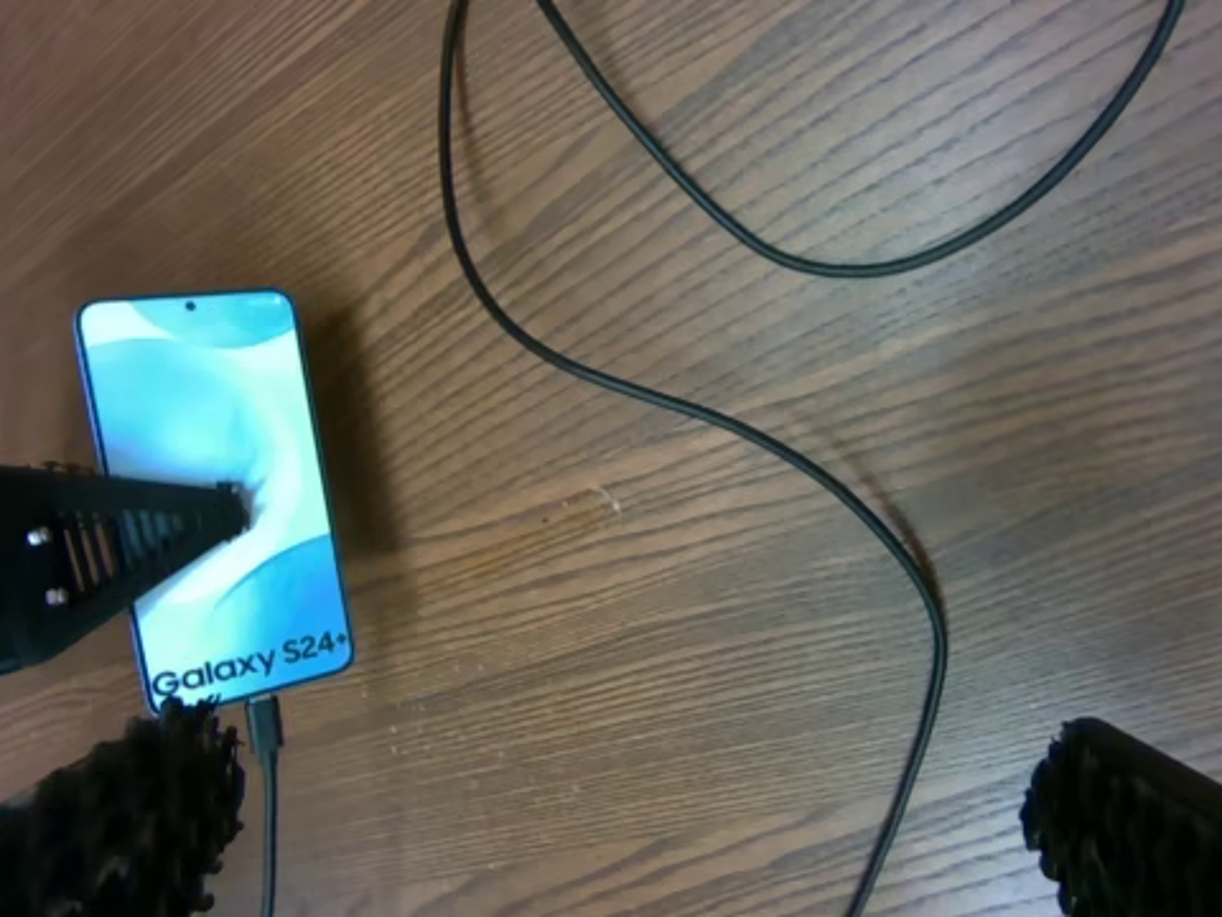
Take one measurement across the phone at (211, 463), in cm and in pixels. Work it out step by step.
Physical size ≈ 15.3 cm
Endpoints: (181, 297), (253, 693)
Size in the image = √((253 − 181)² + (693 − 297)²) = 402 px
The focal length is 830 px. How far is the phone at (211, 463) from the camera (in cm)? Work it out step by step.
Distance = focal length × physical size ÷ size in the image = 830 × 15.3 ÷ 402 = 31.6 cm
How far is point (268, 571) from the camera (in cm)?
32.1
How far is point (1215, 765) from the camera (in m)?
0.28
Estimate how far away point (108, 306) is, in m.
0.30
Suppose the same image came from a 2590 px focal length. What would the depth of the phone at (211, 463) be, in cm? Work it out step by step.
Distance = focal length × physical size ÷ size in the image = 2590 × 15.3 ÷ 402 = 98.6 cm
